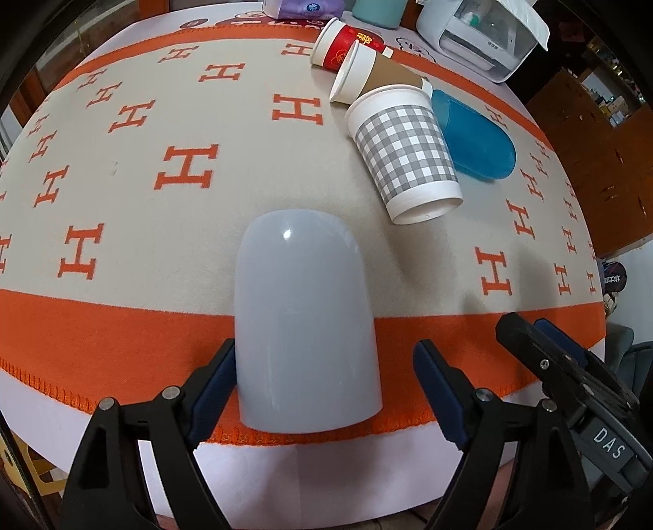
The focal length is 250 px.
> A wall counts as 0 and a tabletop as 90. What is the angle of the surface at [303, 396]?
78°.
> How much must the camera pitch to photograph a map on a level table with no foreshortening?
22°.
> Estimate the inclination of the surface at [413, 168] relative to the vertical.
47°.
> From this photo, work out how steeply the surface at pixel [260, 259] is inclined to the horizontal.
32°.
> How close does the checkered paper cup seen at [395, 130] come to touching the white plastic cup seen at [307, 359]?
4.3 centimetres.
